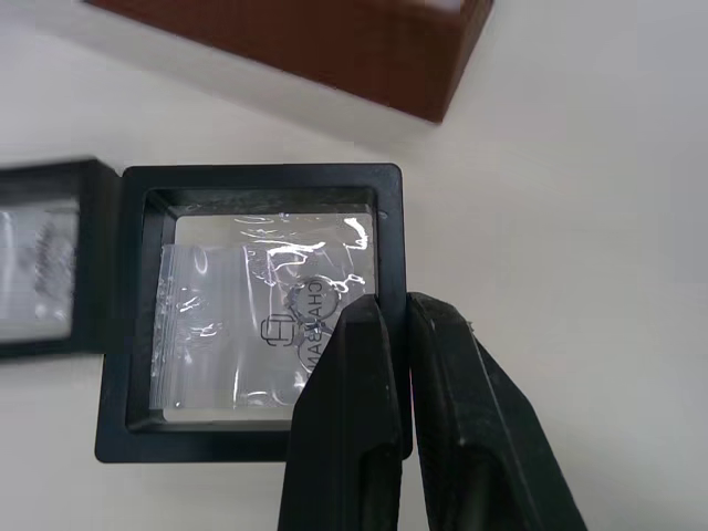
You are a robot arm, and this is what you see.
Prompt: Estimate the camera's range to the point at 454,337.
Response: 75 mm

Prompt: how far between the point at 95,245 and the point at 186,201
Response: 64 mm

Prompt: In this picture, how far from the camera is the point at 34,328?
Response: 151 mm

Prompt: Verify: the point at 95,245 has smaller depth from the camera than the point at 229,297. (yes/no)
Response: no

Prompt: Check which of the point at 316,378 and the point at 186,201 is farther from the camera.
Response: the point at 186,201

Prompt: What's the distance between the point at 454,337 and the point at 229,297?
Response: 55 mm

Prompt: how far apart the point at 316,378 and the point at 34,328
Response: 134 mm

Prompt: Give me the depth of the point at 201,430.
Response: 92 mm

